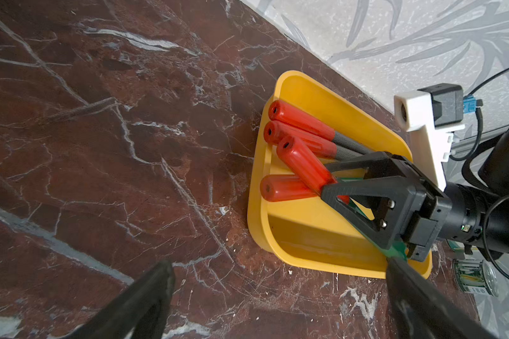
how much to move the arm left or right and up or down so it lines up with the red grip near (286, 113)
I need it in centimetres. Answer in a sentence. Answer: The offset is 1cm to the right and 1cm up.
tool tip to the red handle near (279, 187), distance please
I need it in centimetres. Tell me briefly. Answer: approx 11cm
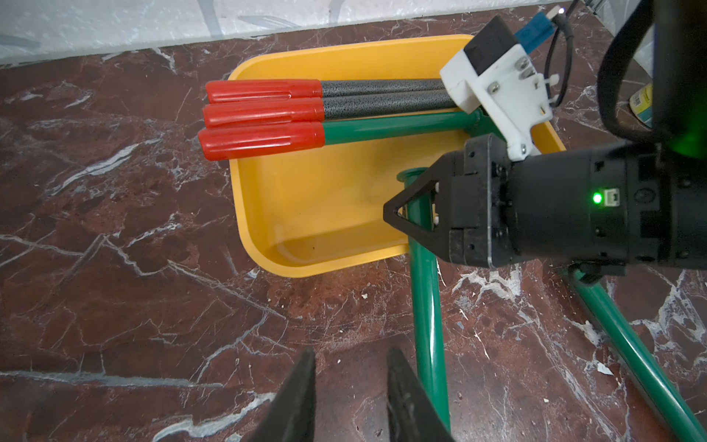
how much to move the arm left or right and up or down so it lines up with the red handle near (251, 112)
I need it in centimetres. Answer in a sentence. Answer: The offset is 9cm to the left and 7cm up.
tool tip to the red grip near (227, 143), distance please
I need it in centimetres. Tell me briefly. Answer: approx 20cm
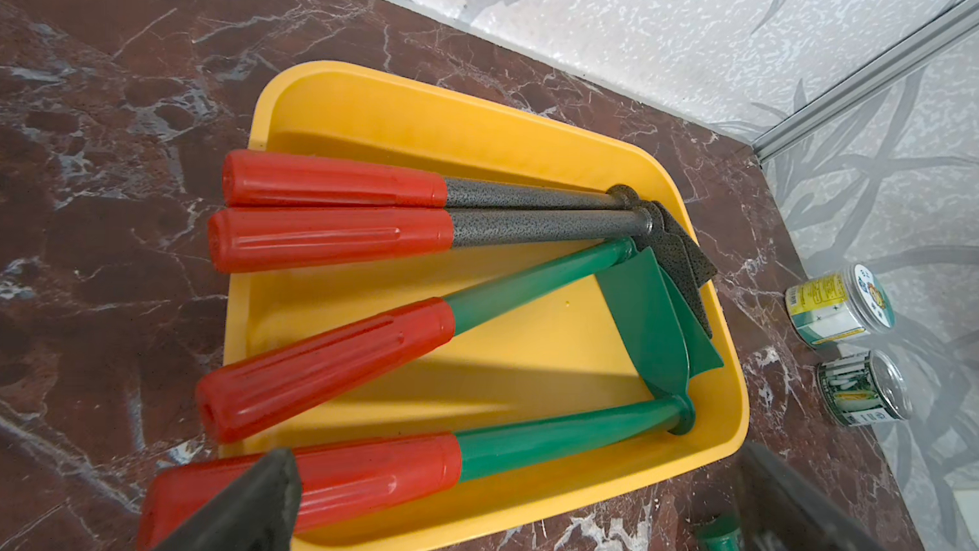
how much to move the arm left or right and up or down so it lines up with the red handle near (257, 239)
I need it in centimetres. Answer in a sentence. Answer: The offset is 11cm to the left and 0cm up.
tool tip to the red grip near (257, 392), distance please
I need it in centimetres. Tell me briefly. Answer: approx 11cm
